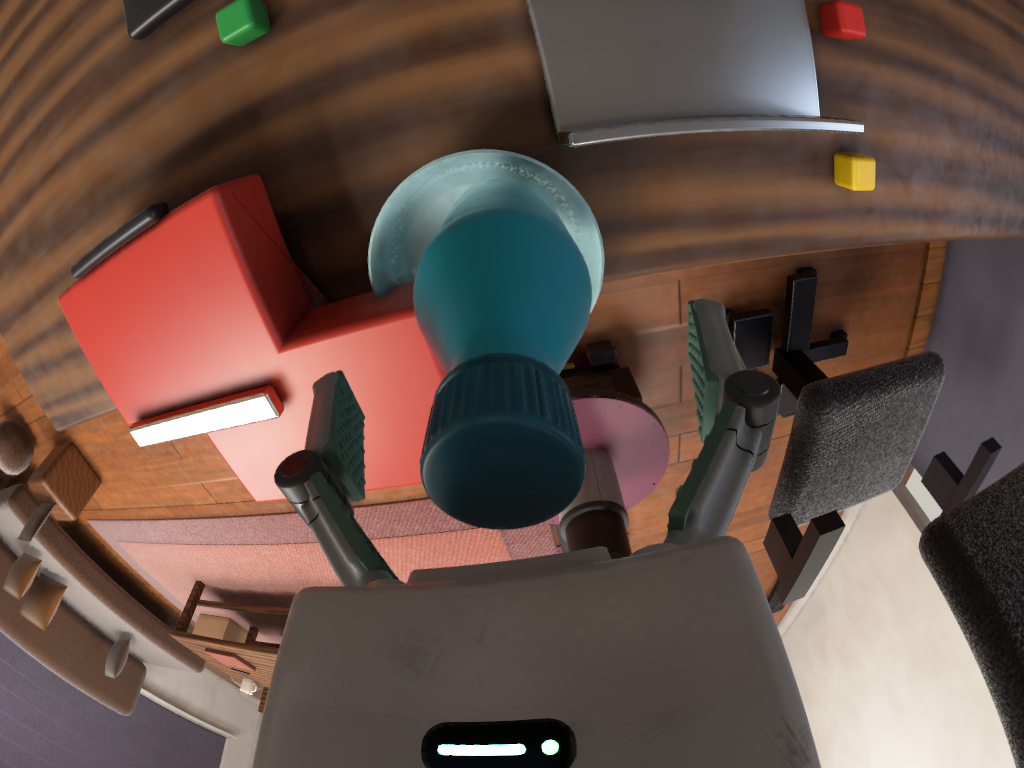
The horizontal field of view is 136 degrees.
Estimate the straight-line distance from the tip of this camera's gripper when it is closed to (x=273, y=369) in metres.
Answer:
0.19

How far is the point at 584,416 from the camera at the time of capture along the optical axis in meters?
1.01

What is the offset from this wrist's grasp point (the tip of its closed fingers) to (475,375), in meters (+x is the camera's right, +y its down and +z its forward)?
(-0.008, 0.006, -0.074)

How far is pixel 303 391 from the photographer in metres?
0.27

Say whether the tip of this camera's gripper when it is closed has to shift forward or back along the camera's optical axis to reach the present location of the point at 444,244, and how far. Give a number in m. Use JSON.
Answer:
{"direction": "back", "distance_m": 0.025}

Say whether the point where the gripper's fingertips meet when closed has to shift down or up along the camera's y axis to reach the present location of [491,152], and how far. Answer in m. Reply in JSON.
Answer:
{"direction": "up", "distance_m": 0.124}

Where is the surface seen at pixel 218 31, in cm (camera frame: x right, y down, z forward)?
(-22.2, -26.7, 19.4)

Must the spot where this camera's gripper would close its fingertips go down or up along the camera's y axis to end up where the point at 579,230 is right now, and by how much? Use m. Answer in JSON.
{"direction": "up", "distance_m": 0.093}

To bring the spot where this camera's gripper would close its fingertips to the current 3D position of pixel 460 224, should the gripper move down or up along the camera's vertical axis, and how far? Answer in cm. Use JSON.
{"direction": "up", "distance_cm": 4.5}

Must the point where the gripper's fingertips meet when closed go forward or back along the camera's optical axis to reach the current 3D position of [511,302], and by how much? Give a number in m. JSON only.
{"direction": "back", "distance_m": 0.048}

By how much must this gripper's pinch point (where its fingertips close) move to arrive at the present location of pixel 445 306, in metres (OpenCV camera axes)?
(-0.020, -0.014, -0.039)

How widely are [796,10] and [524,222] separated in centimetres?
31.4

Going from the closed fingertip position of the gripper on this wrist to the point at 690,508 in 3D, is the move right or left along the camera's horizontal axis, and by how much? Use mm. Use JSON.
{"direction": "right", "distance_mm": 34}

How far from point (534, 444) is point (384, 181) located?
273 millimetres

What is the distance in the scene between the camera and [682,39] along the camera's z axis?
213mm

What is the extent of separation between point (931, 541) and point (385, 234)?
2.488 ft

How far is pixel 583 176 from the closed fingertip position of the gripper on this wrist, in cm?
19.1

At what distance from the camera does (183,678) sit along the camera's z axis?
3054 millimetres

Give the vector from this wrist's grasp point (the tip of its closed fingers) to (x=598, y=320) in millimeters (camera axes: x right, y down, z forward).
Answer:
(235, -166, 997)

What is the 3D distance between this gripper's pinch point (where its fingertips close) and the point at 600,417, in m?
0.88
